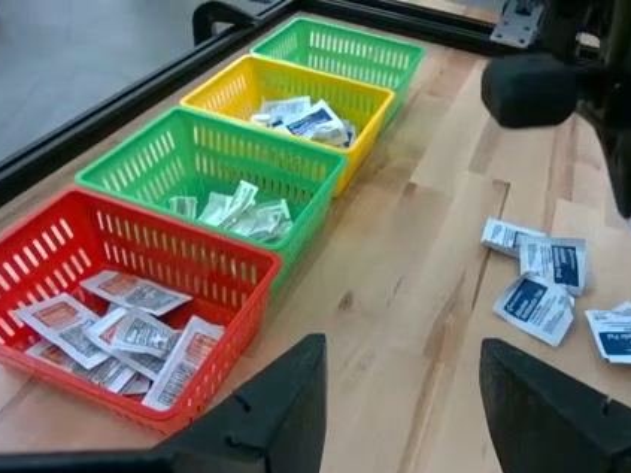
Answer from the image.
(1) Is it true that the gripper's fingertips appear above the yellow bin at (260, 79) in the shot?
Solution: No.
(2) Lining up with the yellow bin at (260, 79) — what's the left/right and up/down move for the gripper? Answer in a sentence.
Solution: The horizontal and vertical correction to target the yellow bin at (260, 79) is 11.3 cm to the left and 7.3 cm up.
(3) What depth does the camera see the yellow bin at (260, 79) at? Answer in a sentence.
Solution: The estimated depth of the yellow bin at (260, 79) from the camera is 46.5 cm.
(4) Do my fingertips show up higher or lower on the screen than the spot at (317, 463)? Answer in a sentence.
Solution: The fingertips are higher in the shot.
